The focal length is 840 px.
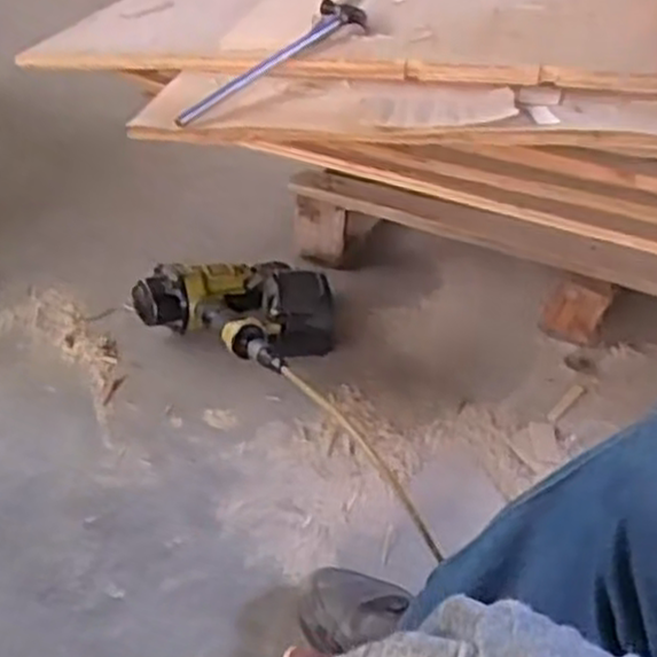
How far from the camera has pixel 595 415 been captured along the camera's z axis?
114.5 centimetres

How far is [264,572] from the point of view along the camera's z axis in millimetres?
922

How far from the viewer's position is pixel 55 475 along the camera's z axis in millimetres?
1038

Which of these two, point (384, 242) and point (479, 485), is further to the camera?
point (384, 242)

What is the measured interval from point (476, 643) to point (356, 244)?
1203mm

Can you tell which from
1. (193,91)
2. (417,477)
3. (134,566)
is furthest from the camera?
(193,91)

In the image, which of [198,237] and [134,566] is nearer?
[134,566]

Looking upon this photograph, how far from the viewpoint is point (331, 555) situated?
935mm

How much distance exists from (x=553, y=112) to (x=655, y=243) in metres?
0.297

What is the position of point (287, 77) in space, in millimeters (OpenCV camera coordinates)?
(-57, -348, 1151)

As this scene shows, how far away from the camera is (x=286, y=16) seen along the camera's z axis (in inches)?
48.72

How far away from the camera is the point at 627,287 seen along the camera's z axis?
1.186 m

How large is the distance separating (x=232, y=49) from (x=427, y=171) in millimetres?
345

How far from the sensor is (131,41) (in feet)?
4.715

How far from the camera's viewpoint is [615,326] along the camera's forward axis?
1.260 metres

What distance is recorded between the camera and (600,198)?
1090mm

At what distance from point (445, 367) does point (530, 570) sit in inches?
25.91

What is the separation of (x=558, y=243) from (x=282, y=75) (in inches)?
18.35

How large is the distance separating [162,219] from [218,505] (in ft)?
2.528

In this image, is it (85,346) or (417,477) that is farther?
(85,346)

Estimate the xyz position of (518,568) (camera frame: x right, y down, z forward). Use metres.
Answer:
(0.132, 0.166, 0.584)

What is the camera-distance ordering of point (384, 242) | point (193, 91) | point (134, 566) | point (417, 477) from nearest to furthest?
point (134, 566), point (417, 477), point (193, 91), point (384, 242)

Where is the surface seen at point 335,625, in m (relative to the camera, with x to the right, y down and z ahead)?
(0.007, 0.286, 0.816)
